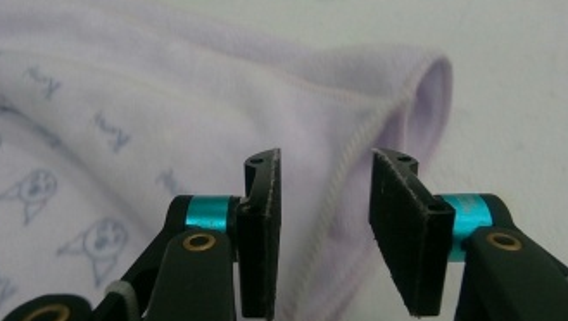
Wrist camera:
the cloth at [138, 90] distance from lens (centimetres) ... 18.2
pixel [434, 280] distance from lens (centimetres) ... 7.3
pixel [239, 35] distance from lens (centimetres) ... 22.7
